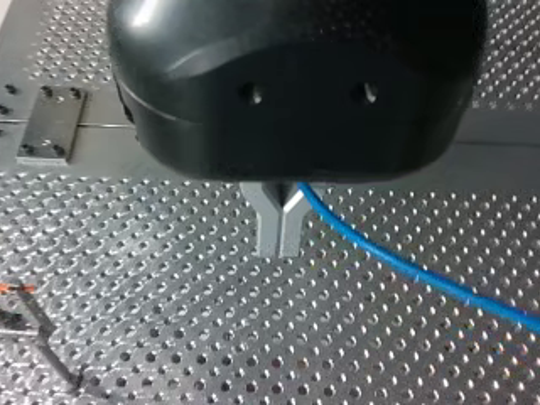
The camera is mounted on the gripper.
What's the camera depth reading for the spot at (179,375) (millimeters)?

393 mm

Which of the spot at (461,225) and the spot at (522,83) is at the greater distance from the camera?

the spot at (522,83)

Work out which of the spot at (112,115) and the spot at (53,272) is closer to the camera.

the spot at (53,272)

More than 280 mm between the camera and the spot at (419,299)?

yes

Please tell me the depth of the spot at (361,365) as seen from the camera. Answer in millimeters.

410 mm

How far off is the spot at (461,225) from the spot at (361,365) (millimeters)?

173 mm

